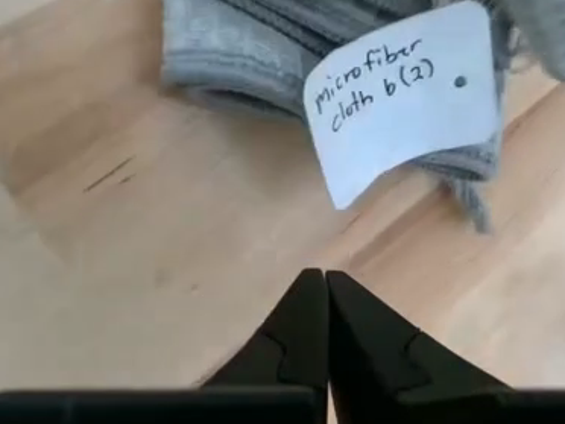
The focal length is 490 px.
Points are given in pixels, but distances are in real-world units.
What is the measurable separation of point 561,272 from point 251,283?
149mm

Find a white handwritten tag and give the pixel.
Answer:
(407, 98)

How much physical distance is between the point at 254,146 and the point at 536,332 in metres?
0.158

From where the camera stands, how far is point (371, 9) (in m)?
0.103

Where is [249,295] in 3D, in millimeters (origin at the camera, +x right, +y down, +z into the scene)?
(-9, 23, 134)

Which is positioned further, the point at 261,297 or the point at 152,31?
the point at 261,297

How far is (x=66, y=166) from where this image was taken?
10.4cm

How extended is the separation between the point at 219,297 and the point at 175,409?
94mm

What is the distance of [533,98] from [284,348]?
0.153m

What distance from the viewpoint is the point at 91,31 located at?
0.334ft

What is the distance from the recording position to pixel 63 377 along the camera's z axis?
11.3 cm

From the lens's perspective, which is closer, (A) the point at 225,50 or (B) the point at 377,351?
(B) the point at 377,351

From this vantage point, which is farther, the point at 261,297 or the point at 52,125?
the point at 261,297

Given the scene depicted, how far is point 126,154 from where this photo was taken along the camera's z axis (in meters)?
0.110

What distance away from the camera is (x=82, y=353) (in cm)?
11.4

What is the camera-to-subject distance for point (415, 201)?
158 millimetres

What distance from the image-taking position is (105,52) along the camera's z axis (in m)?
0.104

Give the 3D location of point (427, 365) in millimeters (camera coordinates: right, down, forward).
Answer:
(19, 20, 65)
